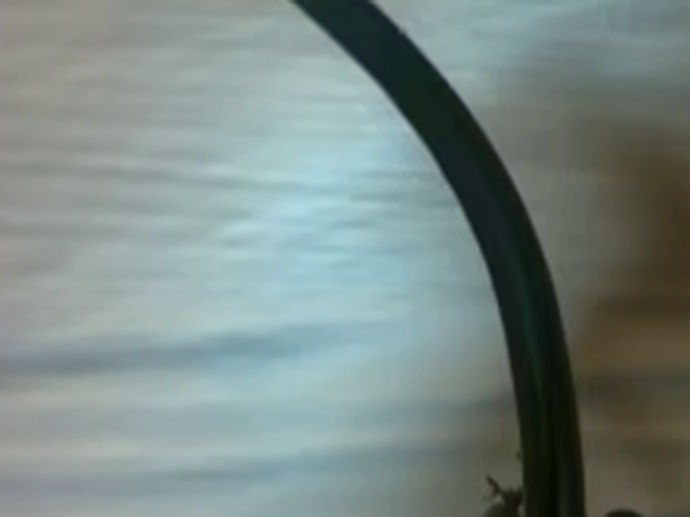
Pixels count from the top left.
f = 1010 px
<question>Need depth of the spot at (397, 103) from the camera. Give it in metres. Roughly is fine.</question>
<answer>0.13 metres</answer>
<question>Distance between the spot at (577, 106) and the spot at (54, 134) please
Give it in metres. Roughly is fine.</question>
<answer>0.07 metres</answer>
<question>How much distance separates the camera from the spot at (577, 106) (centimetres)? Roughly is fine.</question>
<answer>13 centimetres</answer>
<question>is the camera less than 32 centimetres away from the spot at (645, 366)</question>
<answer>yes</answer>
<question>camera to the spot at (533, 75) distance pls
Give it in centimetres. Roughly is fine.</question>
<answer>13 centimetres</answer>
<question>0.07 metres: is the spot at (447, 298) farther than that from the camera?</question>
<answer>yes</answer>
